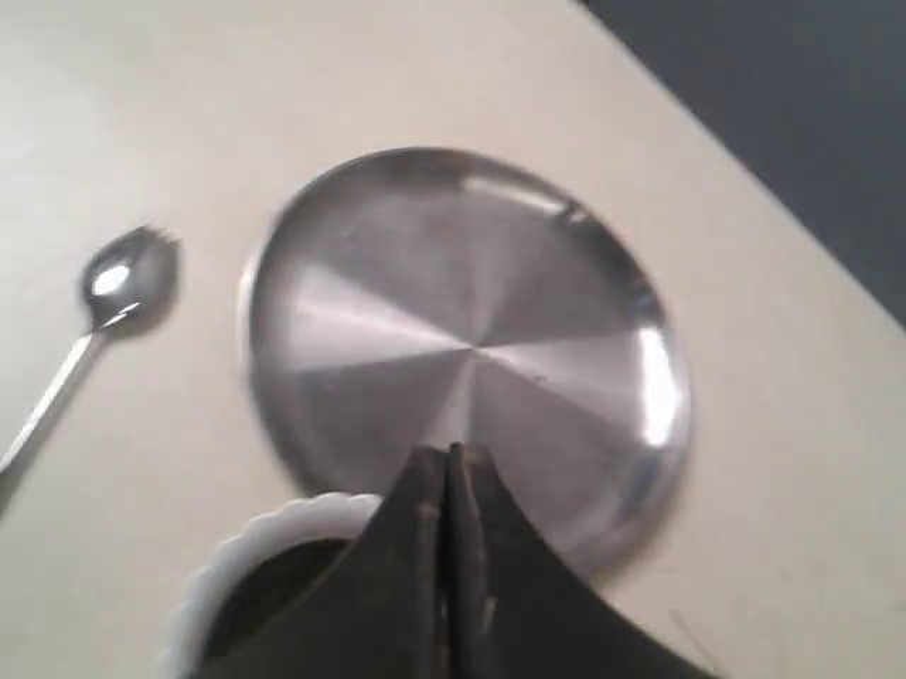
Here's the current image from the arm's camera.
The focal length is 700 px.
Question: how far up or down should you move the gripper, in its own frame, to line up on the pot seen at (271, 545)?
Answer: down 10.5 centimeters

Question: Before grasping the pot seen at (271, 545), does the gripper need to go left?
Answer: yes

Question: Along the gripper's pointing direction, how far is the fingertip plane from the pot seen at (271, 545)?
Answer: roughly 11.9 centimeters

